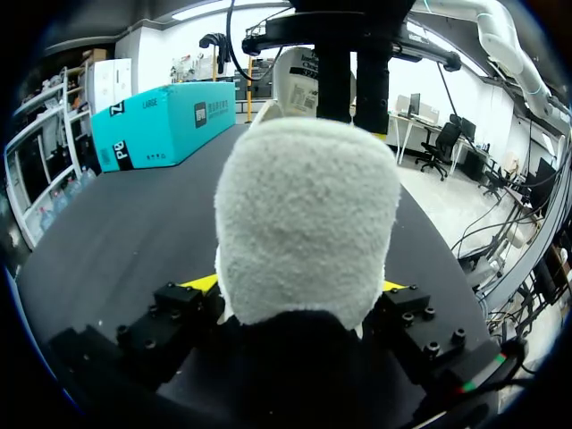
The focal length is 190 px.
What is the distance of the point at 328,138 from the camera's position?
45 mm

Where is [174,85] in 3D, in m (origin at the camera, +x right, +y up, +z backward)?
(-0.203, 0.219, -0.229)

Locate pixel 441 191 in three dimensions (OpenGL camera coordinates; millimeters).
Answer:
(2096, 255, -1972)

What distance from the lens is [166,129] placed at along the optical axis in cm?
25.8

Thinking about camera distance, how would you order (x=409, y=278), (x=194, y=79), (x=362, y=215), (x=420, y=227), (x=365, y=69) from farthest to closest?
(x=194, y=79), (x=420, y=227), (x=409, y=278), (x=365, y=69), (x=362, y=215)

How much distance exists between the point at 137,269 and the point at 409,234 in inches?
11.25

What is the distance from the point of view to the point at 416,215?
0.708 feet

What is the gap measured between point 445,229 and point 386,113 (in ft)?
6.294

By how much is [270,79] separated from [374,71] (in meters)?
2.698

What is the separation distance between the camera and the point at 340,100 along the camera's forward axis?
3.77 inches

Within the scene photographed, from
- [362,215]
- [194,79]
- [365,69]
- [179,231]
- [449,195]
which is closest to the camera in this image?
[362,215]

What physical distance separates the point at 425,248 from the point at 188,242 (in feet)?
0.811

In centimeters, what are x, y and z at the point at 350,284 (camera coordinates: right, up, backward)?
(1.9, -2.4, -5.4)

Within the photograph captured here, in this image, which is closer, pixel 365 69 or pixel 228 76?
pixel 365 69

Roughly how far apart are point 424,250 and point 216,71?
2839 millimetres

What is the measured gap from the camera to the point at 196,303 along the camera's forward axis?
6.6cm

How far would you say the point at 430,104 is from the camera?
2347 millimetres

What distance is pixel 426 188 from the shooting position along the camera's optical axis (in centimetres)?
199.3

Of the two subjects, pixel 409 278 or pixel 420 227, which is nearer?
pixel 409 278

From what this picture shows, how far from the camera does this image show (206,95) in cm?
35.9

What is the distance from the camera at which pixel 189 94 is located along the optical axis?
0.946ft

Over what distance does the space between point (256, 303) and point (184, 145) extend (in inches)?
14.39
